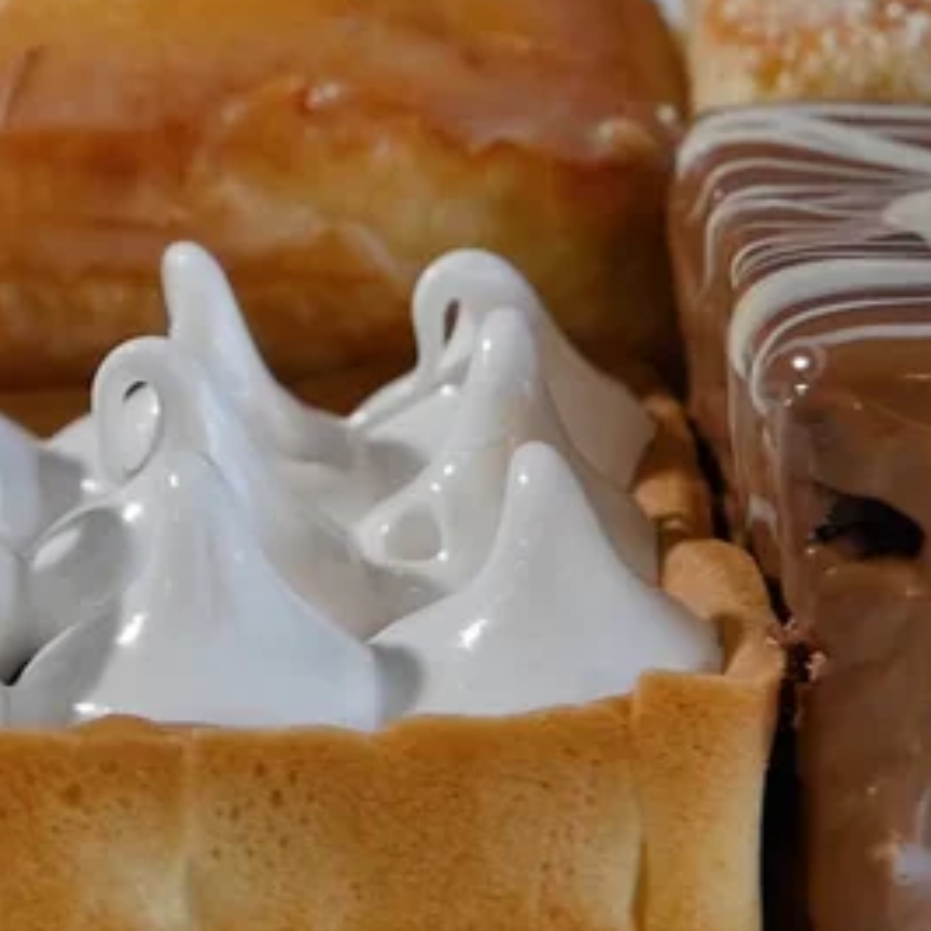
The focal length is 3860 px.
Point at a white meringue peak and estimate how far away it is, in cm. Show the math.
Pixel: (201, 624)
Edge pixels: (71, 628), (376, 663)
Apparent size = √((376 − 71)² + (663 − 628)²) = 307 px
Actual size ≈ 1.5 cm
Depth = focal length × actual size ÷ apparent size = 3860 × 1.5 ÷ 307 = 18.9 cm
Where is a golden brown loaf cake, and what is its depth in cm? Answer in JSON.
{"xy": [166, 124], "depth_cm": 23.5}
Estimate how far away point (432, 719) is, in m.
0.190
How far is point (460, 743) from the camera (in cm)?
19.0
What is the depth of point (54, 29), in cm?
24.4
